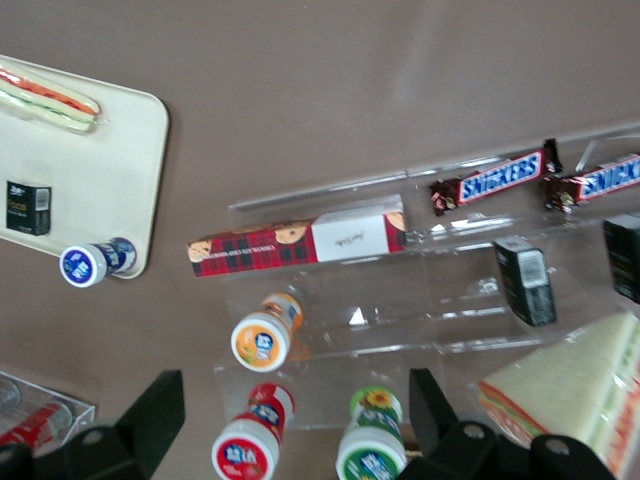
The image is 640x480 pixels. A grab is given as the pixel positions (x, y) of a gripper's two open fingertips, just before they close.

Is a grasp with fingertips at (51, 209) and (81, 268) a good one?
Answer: No

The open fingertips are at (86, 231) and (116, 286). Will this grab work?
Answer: Yes

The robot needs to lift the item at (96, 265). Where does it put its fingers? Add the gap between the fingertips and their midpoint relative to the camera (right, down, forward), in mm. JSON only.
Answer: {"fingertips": [[86, 234], [106, 287]], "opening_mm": 75, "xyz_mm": [-307, 28, 515]}

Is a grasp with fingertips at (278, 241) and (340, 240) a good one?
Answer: No

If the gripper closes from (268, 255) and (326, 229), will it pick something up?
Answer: No

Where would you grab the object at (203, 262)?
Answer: [[294, 214], [304, 269]]

